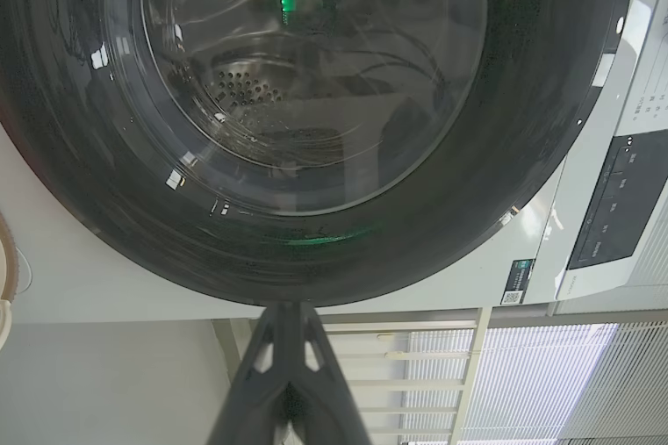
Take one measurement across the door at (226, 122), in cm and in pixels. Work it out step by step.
Actual size ≈ 46.6 cm
Edges: (2, 122), (582, 122)
Apparent size = 582 - 2 = 580 px
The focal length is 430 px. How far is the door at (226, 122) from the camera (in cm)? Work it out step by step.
Distance from the camera = focal length · actual size / apparent size = 430 · 46.6 / 580 = 34.5 cm
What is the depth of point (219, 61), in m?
0.386
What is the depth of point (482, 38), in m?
0.323
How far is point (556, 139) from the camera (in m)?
0.335
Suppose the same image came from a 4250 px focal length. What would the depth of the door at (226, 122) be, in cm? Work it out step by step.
Distance from the camera = focal length · actual size / apparent size = 4250 · 46.6 / 580 = 341.5 cm
